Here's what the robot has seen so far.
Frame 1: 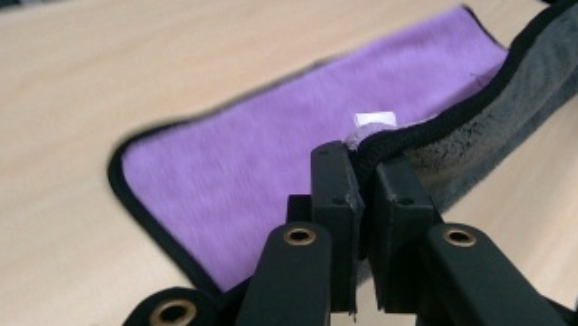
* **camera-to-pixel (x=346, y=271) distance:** 8.1 cm
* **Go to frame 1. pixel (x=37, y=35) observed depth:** 34.8 cm
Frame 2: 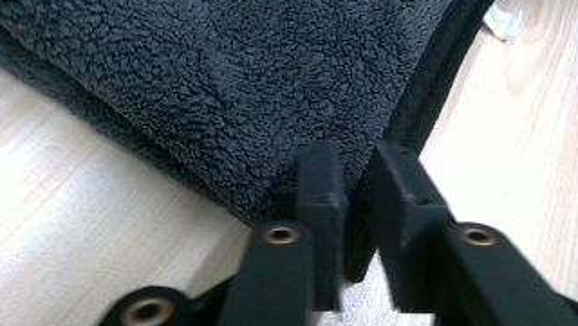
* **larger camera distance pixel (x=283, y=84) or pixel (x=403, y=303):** pixel (x=283, y=84)
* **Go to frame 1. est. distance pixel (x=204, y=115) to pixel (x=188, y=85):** 3.9 cm
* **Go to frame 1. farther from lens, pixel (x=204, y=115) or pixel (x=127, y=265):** pixel (x=204, y=115)
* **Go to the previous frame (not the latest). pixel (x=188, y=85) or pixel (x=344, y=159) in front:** pixel (x=344, y=159)
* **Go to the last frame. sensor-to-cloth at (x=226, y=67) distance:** 10.1 cm
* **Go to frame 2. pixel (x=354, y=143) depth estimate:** 10.6 cm
